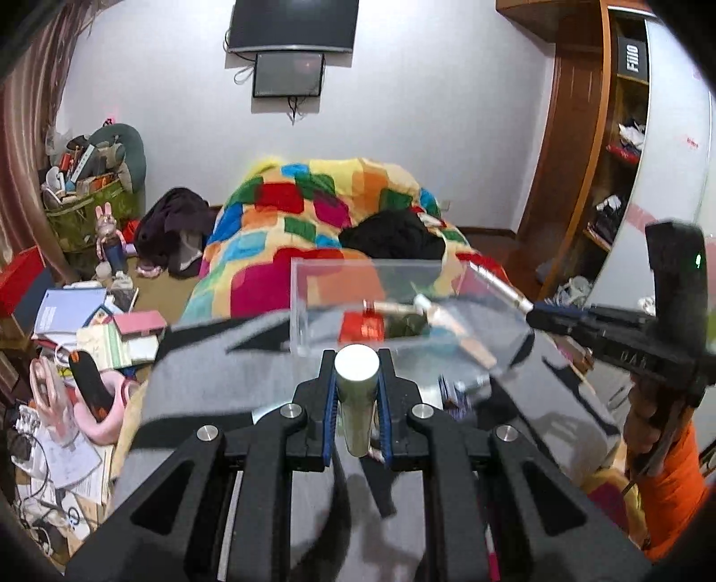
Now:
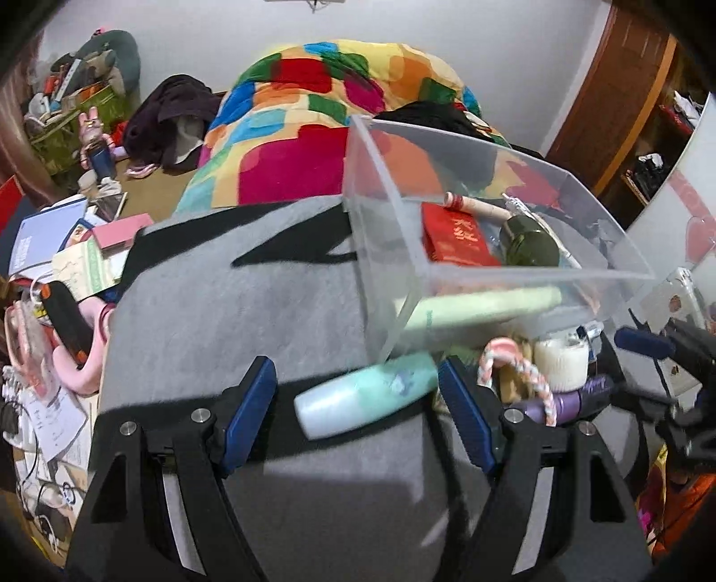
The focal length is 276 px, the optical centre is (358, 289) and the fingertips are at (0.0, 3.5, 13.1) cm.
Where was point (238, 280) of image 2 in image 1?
[227, 360]
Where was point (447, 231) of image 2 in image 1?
[355, 330]
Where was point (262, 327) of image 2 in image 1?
[239, 385]
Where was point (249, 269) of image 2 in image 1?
[233, 355]
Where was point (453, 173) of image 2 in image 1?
[379, 284]
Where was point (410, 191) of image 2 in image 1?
[335, 305]
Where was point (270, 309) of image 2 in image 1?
[243, 377]
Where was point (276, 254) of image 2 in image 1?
[250, 346]
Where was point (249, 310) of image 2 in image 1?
[233, 376]
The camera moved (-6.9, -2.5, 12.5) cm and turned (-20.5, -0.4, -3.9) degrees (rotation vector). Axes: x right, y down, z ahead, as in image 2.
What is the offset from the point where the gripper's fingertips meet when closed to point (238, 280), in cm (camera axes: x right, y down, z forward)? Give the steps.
Same point in image 1: (227, 360)
Lens distortion: too large to triangulate
Depth by eye ≈ 15.1 cm
Right of the camera ≈ -7.1 cm
Down from the camera ≈ -0.5 cm
From the fingertips = (right, down, depth) - fingertips = (-7.1, -0.5, 15.1) - (0.0, 3.5, 13.1) = (-7.1, -4.0, 2.0) cm
Would the fingertips close on that exact spot? no
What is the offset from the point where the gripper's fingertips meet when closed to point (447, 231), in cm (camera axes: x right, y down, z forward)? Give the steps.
Same point in image 1: (355, 330)
Lens distortion: small
Corrected for the turn = (355, 330) rotated by (20.5, 0.4, 3.9) degrees = (358, 230)
Parallax in x = 358 - 447 = -89 px
Pixels from centre = 358 - 358 = 0 px
Depth = (focal length * move right - pixels from centre * move ahead) / parallax = (276 * (-6.9) - 0 * 12.5) / (-89) = (-1904.4 - 0) / (-89) = -1904.4 / (-89) = 21.4 cm
Right of the camera ≈ 7.2 cm
Down from the camera ≈ -4.7 cm
From the fingertips = (right, down, depth) - fingertips = (7.2, -4.7, 21.4) - (0.0, 3.5, 13.1) = (7.2, -8.2, 8.3) cm
Would the fingertips close on that exact spot? no
